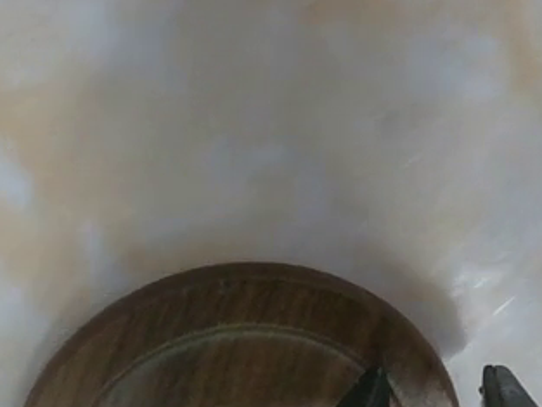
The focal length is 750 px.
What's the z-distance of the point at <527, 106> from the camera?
It's about 14.2 centimetres away.
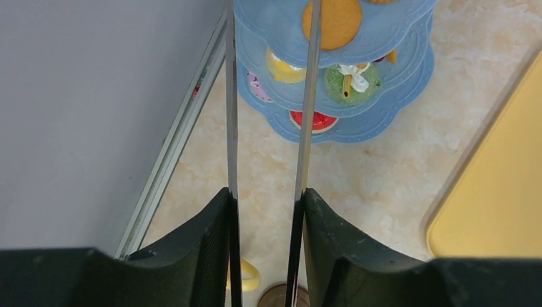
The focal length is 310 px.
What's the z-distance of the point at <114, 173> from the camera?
It's about 43.8 centimetres away.
